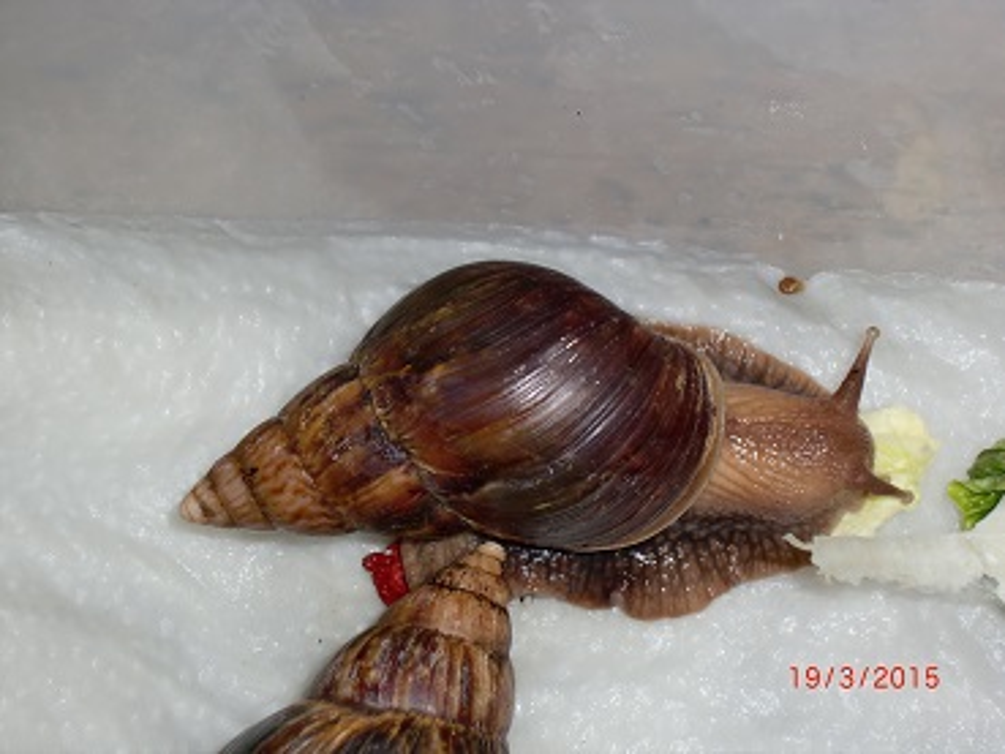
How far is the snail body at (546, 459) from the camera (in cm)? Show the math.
Edge pixels: (182, 513), (906, 495)
Physical size ≈ 13.1 cm
Size in the image = √((906 - 182)² + (513 - 495)²) = 724 px
Focal length ≈ 2150 px
Distance = focal length × physical size / size in the image = 2150 × 13.1 / 724 = 38.9 cm
